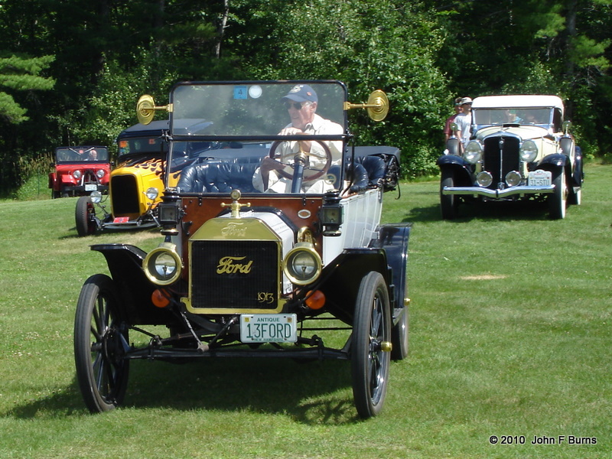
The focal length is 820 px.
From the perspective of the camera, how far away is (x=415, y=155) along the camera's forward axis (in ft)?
78.5

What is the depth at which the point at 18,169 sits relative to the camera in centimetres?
3378

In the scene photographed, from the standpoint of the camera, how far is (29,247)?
1316 centimetres

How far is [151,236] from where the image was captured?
1380 cm

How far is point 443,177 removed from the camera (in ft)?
45.6

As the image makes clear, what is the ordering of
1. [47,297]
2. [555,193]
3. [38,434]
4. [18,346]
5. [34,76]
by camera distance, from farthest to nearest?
[34,76] > [555,193] > [47,297] > [18,346] > [38,434]

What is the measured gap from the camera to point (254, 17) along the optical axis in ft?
102

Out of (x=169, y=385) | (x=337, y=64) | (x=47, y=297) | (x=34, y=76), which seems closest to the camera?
(x=169, y=385)

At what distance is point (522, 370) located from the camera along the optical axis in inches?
222

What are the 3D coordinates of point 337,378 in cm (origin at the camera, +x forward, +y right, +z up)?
(565, 22, -103)

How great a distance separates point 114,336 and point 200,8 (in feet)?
102

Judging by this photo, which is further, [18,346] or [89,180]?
[89,180]

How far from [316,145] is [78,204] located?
9667 millimetres

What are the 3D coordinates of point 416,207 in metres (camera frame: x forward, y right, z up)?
(15.18, 2.05, 0.40)

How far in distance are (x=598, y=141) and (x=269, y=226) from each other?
2579cm

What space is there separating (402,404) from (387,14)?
71.6 feet

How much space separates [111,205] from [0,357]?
26.4 feet

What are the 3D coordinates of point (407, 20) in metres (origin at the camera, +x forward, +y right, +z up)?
(26.78, 3.32, 6.84)

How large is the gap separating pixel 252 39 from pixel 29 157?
10433mm

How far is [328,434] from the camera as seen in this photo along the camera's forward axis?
4.48 m

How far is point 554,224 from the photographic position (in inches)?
503

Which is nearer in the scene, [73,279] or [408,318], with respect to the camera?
[408,318]

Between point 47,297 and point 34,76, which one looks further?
point 34,76
